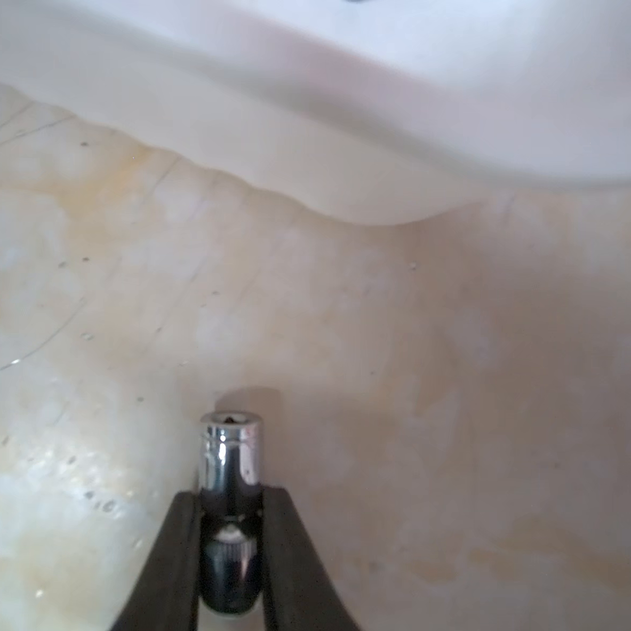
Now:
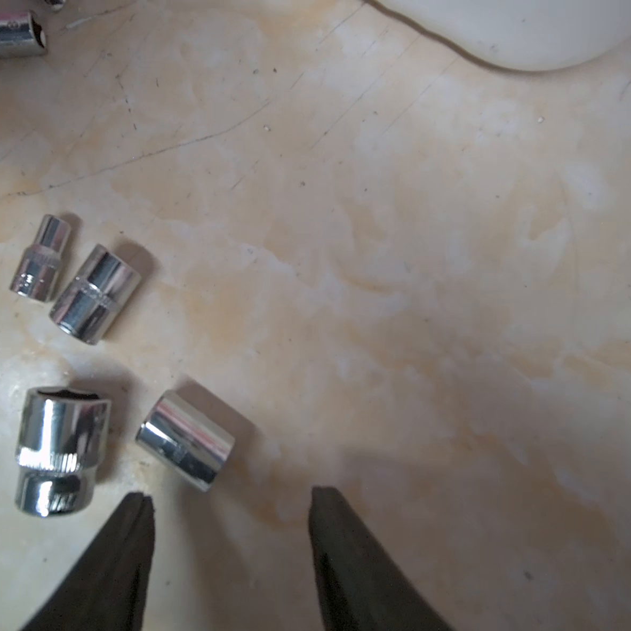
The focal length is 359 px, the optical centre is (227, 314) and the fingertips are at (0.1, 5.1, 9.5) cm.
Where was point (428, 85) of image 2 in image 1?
[275, 245]
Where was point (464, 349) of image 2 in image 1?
[353, 566]
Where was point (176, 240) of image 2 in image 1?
out of view
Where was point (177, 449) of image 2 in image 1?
out of view
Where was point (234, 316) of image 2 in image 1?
[82, 578]
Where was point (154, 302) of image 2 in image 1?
out of view
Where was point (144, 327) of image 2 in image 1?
out of view
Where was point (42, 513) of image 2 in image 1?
out of view
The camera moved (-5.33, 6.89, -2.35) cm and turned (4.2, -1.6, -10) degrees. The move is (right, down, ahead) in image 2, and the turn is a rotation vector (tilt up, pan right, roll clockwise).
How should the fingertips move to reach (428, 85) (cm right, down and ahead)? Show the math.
Same point in image 1: (275, 245)
Lens distortion: small
Corrected for the turn = (275, 245) rotated by (-4.2, 1.6, 10) degrees = (294, 282)
Shift in y = 282 − 85 = 197 px
Pixels from centre = 282 − 314 = -32 px
Depth = (focal length × move down − pixels from centre × move ahead) ÷ shift = (359 × 6.89 − (-32) × (-2.35)) ÷ 197 = (2473.51 − 75.2) ÷ 197 = 2398.31 ÷ 197 = 12.2 cm
Right of the camera ≈ 6.9 cm
Down from the camera ≈ -7.3 cm
From the fingertips = (right, down, depth) − fingertips = (6.9, -7.3, 12.2) − (0.1, 5.1, 9.5) = (6.8, -12.4, 2.7) cm
Between the fingers? no
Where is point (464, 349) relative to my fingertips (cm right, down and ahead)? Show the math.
Same point in image 1: (353, 566)
Lens distortion: small
Corrected for the turn = (353, 566) rotated by (-4.2, 1.6, 10) degrees = (321, 631)
Shift in y = 631 − 349 = 282 px
Pixels from centre = 631 − 314 = 317 px
Depth = (focal length × move down − pixels from centre × move ahead) ÷ shift = (359 × 6.89 − 317 × (-2.35)) ÷ 282 = (2473.51 − (-744.95)) ÷ 282 = 3218.46 ÷ 282 = 11.4 cm
Right of the camera = (x − centre x) × depth ÷ focal length = (464 − 227) × 11.4 ÷ 359 = 7.5 cm
Down from the camera = (y − centre y) × depth ÷ focal length = (349 − 314) × 11.4 ÷ 359 = 1.1 cm
From the fingertips = (right, down, depth) − fingertips = (7.5, 1.1, 11.4) − (0.1, 5.1, 9.5) = (7.4, -4.0, 1.9) cm
Between the fingers? no
